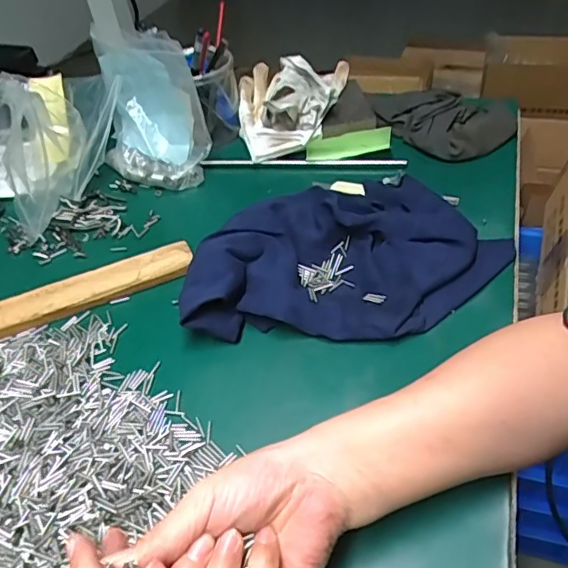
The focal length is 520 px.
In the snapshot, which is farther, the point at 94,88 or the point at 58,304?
the point at 94,88

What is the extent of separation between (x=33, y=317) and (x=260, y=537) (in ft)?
0.97

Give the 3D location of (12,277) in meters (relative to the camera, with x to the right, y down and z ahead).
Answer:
(-0.266, -0.006, 0.511)

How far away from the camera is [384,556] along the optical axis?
0.31 m

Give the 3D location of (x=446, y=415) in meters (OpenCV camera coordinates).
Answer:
(0.093, 0.075, 0.298)

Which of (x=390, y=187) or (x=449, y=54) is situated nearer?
(x=390, y=187)

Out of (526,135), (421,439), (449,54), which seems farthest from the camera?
(449,54)

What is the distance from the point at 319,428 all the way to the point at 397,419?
4.5 cm

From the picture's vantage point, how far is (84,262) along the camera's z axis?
514mm

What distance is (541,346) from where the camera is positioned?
1.055ft

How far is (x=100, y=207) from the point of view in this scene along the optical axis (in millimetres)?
569

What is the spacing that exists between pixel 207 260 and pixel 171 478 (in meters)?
0.17

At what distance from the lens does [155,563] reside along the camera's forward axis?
0.24 m

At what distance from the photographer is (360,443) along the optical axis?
29.2 centimetres

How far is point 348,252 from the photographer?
470 millimetres

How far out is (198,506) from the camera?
25.8cm

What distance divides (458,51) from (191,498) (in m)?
2.37

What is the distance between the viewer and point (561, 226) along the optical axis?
2.224ft

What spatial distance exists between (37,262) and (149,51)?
9.58 inches

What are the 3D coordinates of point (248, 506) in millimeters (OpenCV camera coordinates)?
(-18, 111, 261)

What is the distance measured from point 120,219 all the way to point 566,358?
43.5cm

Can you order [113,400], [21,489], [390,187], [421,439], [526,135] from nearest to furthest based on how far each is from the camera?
[421,439] → [21,489] → [113,400] → [390,187] → [526,135]

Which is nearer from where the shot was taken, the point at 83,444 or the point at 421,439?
the point at 421,439
